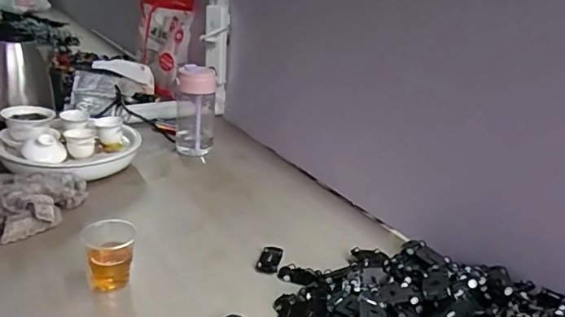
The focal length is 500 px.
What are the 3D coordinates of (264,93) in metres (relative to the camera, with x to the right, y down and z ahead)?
(-0.052, -0.185, 1.401)

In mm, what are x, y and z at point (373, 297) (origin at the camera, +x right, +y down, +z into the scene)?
(100, 153, 547)

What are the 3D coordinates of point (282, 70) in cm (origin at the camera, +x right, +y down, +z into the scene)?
(-0.1, -24.4, 137.1)

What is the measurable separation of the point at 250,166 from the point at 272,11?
46.5 centimetres

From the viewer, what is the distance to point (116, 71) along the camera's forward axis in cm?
127.8

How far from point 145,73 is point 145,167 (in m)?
0.441

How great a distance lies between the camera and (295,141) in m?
1.437

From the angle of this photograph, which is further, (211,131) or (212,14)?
(212,14)

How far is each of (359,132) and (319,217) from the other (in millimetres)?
652

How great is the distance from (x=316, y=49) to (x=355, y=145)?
0.979 ft

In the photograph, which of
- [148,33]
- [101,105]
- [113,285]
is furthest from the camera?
[148,33]

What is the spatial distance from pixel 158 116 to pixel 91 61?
247 mm

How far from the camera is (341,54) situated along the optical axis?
1.357 m

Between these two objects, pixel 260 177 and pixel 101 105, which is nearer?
pixel 260 177

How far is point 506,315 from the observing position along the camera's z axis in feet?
1.685

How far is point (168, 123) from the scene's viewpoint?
119.1 cm

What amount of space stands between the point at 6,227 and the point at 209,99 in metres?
0.467

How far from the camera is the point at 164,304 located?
0.618 metres

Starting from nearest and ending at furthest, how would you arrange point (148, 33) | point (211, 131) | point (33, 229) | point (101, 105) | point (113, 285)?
point (113, 285) → point (33, 229) → point (211, 131) → point (101, 105) → point (148, 33)

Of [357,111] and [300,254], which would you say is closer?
[300,254]

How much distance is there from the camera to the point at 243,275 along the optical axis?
0.676 meters

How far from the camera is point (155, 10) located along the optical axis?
1301mm

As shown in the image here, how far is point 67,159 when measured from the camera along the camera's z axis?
0.857m
